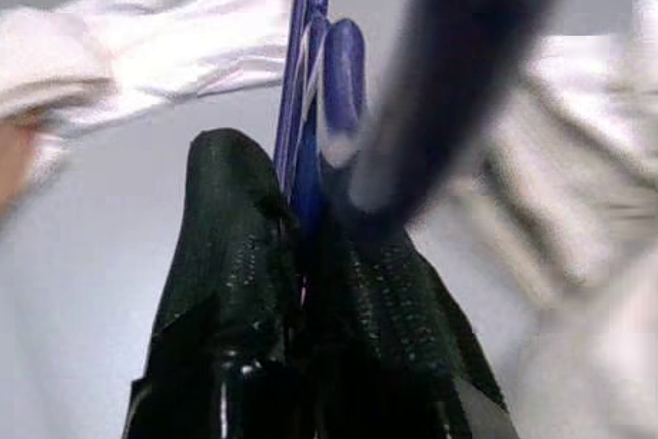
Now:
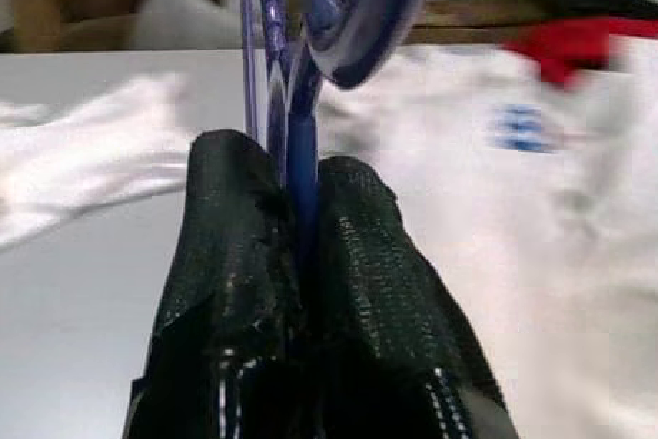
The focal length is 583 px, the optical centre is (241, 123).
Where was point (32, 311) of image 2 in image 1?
[128, 182]
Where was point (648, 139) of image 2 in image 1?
out of view
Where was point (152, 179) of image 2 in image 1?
[256, 72]
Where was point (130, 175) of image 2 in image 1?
[235, 66]
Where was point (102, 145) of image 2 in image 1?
[213, 35]
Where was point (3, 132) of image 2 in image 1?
[125, 18]
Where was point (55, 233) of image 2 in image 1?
[159, 116]
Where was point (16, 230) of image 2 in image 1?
[125, 109]
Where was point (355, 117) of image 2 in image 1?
hidden
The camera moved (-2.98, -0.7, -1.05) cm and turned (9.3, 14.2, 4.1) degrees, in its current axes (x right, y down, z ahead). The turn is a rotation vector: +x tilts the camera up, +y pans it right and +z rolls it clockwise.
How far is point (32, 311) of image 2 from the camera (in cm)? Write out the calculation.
In image 1: (128, 182)
Lens distortion: small
Corrected for the turn = (128, 182) rotated by (-9.3, -14.2, -4.1) degrees = (-31, 305)
Shift in x = -31 − 32 = -63 px
Pixels from centre = -31 − 241 = -272 px
Depth = (focal length × move right − pixels from centre × move ahead) / shift = (583 × (-2.98) − (-272) × (-1.05)) / (-63) = (-1737.34 − 285.6) / (-63) = -2022.94 / (-63) = 32.1 cm
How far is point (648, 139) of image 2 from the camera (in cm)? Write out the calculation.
In image 1: out of view, so can't triangulate
Depth ≈ 28.0 cm
